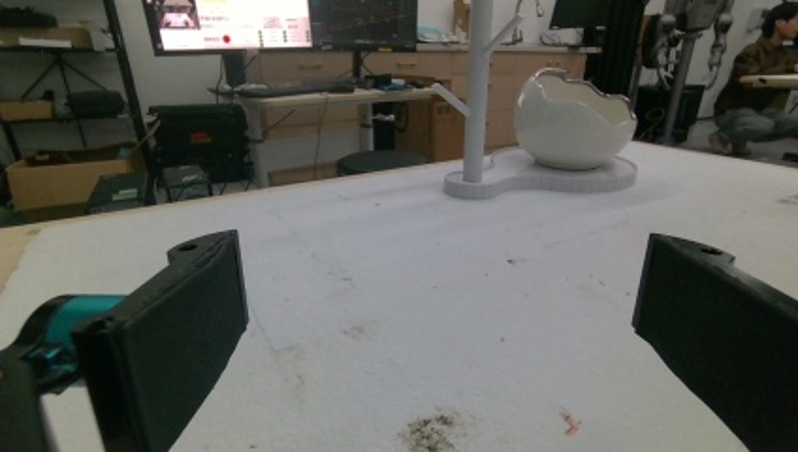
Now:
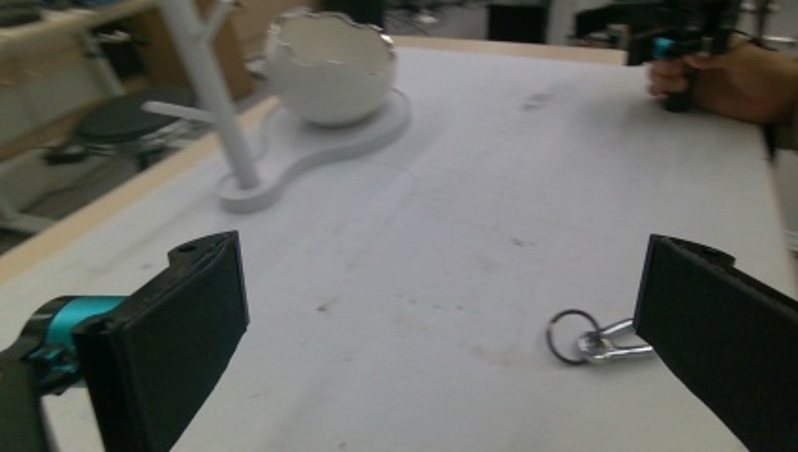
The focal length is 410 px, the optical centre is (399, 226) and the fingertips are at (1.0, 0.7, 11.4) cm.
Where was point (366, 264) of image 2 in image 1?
[560, 249]
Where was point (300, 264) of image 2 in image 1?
[498, 234]
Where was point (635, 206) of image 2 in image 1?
out of view
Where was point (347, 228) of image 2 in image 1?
[548, 226]
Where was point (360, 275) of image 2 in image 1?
[553, 254]
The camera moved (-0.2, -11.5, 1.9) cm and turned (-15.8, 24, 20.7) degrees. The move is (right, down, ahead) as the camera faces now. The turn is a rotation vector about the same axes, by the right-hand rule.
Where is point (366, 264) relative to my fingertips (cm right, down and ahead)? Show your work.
Match in image 1: (560, 249)
Lens distortion: small
With the camera's turn undone = (560, 249) rotated by (15.8, -24, -20.7) degrees = (363, 111)
Parallax in y = 111 - 264 = -153 px
Pixels from centre = 111 - 226 = -115 px
Depth = (focal length * move down - pixels from centre * move ahead) / parallax = (410 * (-11.5) - (-115) * 1.9) / (-153) = (-4715 - (-218.5)) / (-153) = -4496.5 / (-153) = 29.4 cm
Right of the camera = (x - centre x) * depth / focal length = (366 - 399) * 29.4 / 410 = -2.4 cm
Down from the camera = (y - centre y) * depth / focal length = (264 - 226) * 29.4 / 410 = 2.7 cm
Offset = (right, down, depth) - fingertips = (-2.4, 2.7, 29.4) - (1.0, 0.7, 11.4) = (-3.4, 2.0, 18.0) cm
Is that point where the fingertips would close? no
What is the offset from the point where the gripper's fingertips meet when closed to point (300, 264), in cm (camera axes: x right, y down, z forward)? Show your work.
Match in image 1: (498, 234)
Lens distortion: small
With the camera's turn undone = (498, 234) rotated by (15.8, -24, -20.7) degrees = (302, 115)
Parallax in y = 115 - 264 = -149 px
Pixels from centre = 115 - 226 = -111 px
Depth = (focal length * move down - pixels from centre * move ahead) / parallax = (410 * (-11.5) - (-111) * 1.9) / (-149) = (-4715 - (-210.9)) / (-149) = -4504.1 / (-149) = 30.2 cm
Right of the camera = (x - centre x) * depth / focal length = (300 - 399) * 30.2 / 410 = -7.3 cm
Down from the camera = (y - centre y) * depth / focal length = (264 - 226) * 30.2 / 410 = 2.8 cm
Offset = (right, down, depth) - fingertips = (-7.3, 2.8, 30.2) - (1.0, 0.7, 11.4) = (-8.3, 2.1, 18.8) cm
Is that point where the fingertips would close? no
